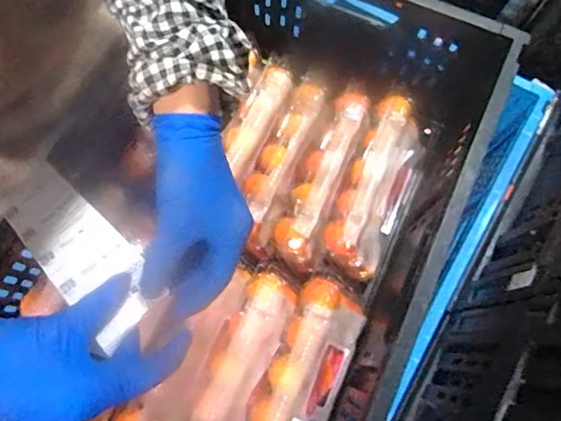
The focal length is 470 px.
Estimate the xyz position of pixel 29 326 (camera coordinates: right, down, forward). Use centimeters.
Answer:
(-16.6, 7.6, 31.1)

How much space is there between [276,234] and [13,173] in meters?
0.318

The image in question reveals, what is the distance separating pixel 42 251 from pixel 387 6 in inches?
17.97

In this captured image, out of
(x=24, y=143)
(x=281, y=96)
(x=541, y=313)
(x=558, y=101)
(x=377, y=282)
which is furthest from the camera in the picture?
(x=558, y=101)

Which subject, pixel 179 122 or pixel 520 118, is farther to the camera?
pixel 520 118

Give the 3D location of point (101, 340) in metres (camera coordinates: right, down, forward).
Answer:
(-0.126, 0.090, 0.332)

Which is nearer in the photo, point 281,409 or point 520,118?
point 281,409

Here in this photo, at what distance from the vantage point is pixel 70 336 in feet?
1.061

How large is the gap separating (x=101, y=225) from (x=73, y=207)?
38mm

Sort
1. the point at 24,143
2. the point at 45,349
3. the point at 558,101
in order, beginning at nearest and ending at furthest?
the point at 45,349
the point at 24,143
the point at 558,101

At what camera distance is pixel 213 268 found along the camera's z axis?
1.185 ft

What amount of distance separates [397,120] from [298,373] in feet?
1.048

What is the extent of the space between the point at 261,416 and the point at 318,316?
0.115 meters

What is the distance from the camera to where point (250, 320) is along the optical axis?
1.693 feet

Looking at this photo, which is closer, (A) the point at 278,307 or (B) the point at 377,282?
(A) the point at 278,307

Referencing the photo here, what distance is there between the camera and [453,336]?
60.6 cm

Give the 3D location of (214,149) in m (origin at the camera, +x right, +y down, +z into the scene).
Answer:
(-0.048, -0.044, 0.336)

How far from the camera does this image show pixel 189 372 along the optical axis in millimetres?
518

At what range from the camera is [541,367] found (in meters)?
0.379

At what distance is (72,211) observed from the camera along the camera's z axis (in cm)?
40.4

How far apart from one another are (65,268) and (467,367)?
0.423 m

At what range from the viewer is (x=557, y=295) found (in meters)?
0.411

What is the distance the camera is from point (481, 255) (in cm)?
67.1
